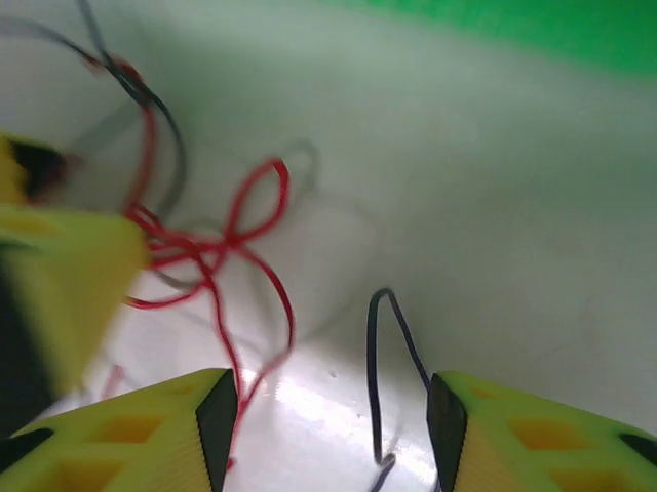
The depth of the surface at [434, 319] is 0.118 metres.
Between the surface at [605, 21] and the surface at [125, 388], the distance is 0.192 metres.
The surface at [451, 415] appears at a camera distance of 0.079 metres.
